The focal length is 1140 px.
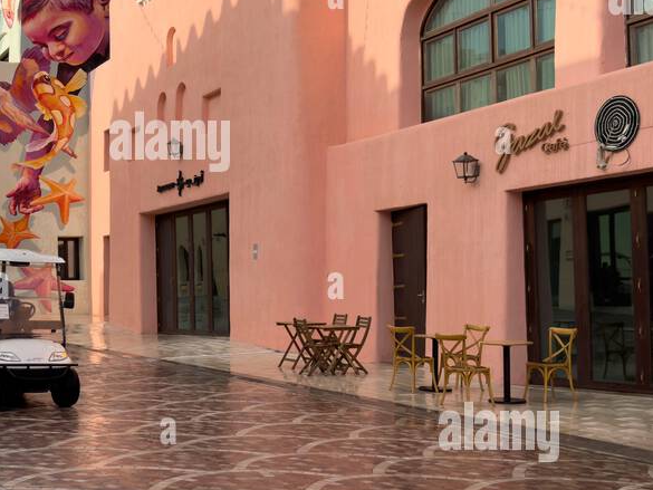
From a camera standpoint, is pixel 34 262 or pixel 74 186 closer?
pixel 34 262

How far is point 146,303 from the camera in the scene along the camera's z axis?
2589 centimetres

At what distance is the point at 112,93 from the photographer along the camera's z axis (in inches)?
1140

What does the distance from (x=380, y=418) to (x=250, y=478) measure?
3660 millimetres

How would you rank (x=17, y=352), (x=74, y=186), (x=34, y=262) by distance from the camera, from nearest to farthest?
(x=17, y=352), (x=34, y=262), (x=74, y=186)

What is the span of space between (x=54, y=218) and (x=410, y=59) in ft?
71.2

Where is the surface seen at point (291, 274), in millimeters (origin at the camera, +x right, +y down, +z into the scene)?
(-584, 479, 19077)

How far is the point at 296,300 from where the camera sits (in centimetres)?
1901

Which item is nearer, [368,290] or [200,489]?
[200,489]

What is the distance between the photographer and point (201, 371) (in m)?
16.4

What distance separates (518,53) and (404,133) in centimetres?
219

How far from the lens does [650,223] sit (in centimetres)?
1306

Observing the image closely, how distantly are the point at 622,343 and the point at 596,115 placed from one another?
2.59m

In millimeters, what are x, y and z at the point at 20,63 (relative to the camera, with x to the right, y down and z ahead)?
(-10009, -5977, 36401)

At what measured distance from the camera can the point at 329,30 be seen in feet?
62.2

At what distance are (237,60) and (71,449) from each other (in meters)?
12.9

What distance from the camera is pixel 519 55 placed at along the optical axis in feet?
50.7

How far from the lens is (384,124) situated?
58.7 feet

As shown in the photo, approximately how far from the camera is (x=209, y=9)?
73.2 feet

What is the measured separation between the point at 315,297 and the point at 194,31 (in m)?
7.16

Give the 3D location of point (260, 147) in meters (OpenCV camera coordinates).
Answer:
(-1.15, -1.70, 19.96)

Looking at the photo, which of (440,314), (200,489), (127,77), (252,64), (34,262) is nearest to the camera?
(200,489)

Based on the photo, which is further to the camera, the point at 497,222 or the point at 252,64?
the point at 252,64
